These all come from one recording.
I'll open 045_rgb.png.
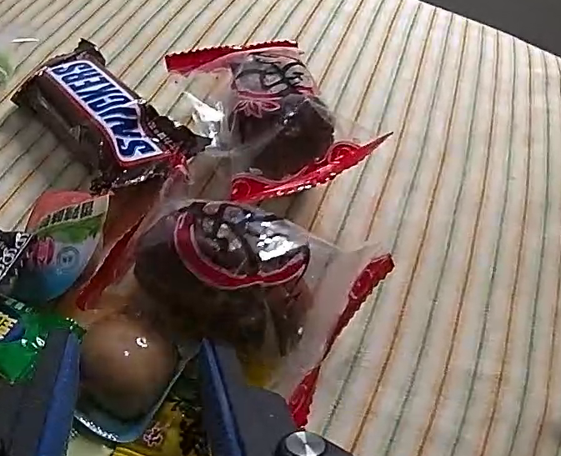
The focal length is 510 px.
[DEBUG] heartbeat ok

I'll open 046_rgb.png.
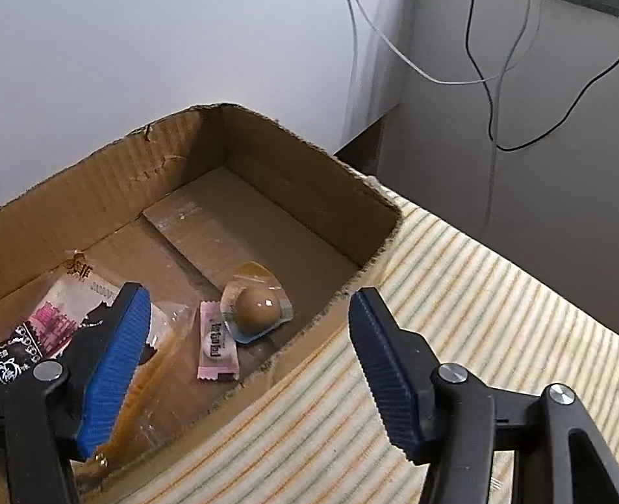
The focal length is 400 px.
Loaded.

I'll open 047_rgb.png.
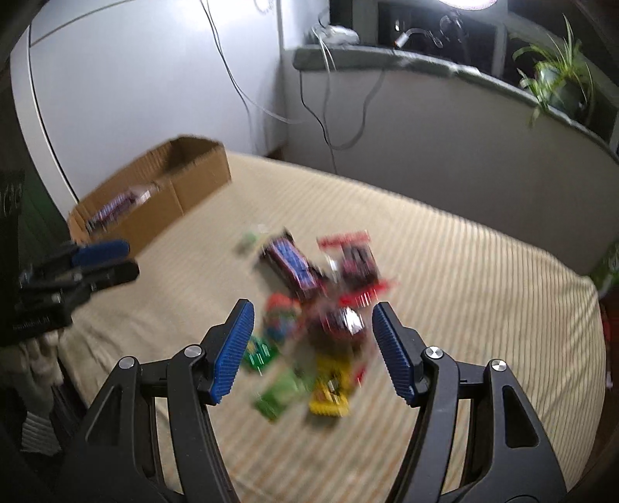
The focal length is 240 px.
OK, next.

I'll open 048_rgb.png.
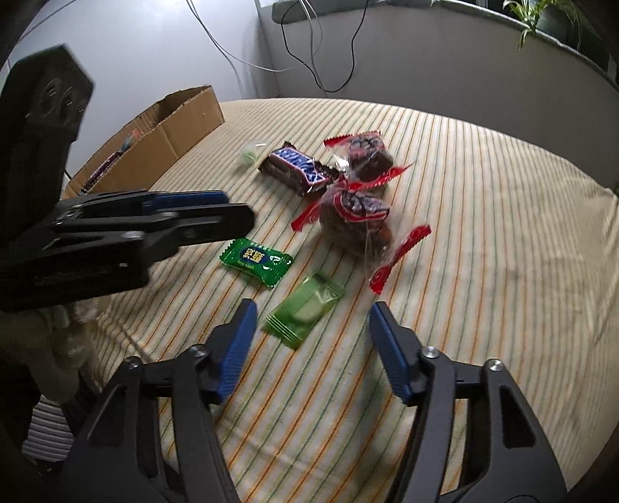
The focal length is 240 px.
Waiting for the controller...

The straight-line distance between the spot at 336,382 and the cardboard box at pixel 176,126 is 316 mm.
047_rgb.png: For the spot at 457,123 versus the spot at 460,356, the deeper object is the spot at 457,123.
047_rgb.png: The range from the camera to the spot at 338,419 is 139 mm.
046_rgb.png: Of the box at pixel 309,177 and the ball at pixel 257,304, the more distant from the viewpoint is the box.
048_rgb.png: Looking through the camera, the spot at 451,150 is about 194 mm away.
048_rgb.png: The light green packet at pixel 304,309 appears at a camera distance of 128 mm.
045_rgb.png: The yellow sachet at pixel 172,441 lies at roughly 111 mm from the camera.
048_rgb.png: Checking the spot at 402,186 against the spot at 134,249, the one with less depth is the spot at 134,249.
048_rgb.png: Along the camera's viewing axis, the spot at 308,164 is 182 mm out.
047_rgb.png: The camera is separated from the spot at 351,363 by 167 mm.
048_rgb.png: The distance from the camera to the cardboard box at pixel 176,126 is 240 mm.
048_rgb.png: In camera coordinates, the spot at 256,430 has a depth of 95 mm.
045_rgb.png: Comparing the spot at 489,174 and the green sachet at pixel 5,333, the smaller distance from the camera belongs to the green sachet at pixel 5,333.
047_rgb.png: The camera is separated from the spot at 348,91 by 525 mm.
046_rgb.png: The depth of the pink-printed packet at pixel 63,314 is 175 mm.
